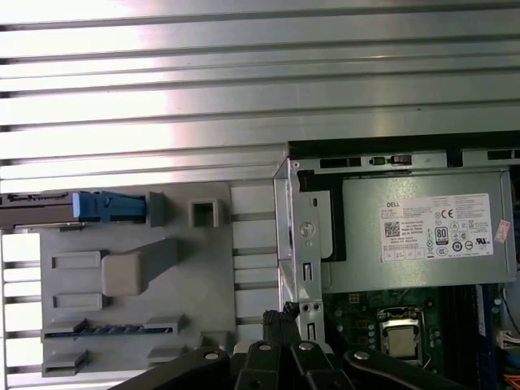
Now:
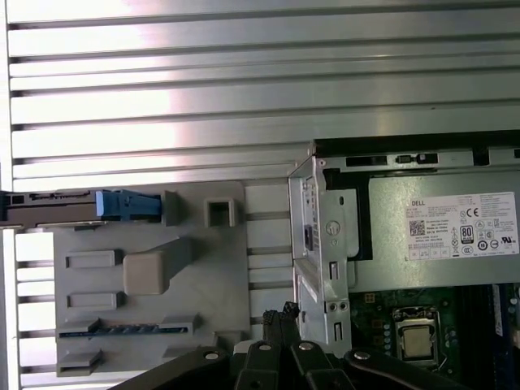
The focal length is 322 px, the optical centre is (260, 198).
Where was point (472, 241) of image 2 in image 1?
[447, 242]
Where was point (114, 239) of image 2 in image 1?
[101, 239]
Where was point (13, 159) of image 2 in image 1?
[1, 160]
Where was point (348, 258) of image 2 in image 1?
[322, 259]
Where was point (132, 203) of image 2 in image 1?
[113, 204]
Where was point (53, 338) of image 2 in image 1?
[38, 338]
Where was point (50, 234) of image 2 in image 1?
[37, 235]
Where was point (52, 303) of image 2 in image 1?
[39, 303]
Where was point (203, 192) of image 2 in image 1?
[188, 193]
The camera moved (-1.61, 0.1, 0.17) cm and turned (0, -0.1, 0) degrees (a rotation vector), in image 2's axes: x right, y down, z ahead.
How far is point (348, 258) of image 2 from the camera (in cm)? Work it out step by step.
Same point in image 1: (322, 259)
Lens distortion: small
With the camera's turn undone = (322, 259) rotated by (0, 0.1, 0) degrees = (323, 259)
Parallax in x = 323 - 348 = -25 px
Pixels from centre = 323 - 260 = 63 px
Depth = (focal length × move right - pixels from centre × move ahead) / parallax = (322 × (-1.61) - 63 × 0.17) / (-25) = (-518.42 - 10.71) / (-25) = -529.13 / (-25) = 21.2 cm
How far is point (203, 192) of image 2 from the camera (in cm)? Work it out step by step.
Same point in image 1: (188, 193)
Lens distortion: small
With the camera's turn undone = (188, 193) rotated by (0, 0.1, 0) degrees = (189, 193)
Parallax in x = 189 - 203 = -14 px
Pixels from centre = 189 - 260 = -71 px
Depth = (focal length × move right - pixels from centre × move ahead) / parallax = (322 × (-1.61) - (-71) × 0.17) / (-14) = (-518.42 - (-12.07)) / (-14) = -506.35 / (-14) = 36.2 cm
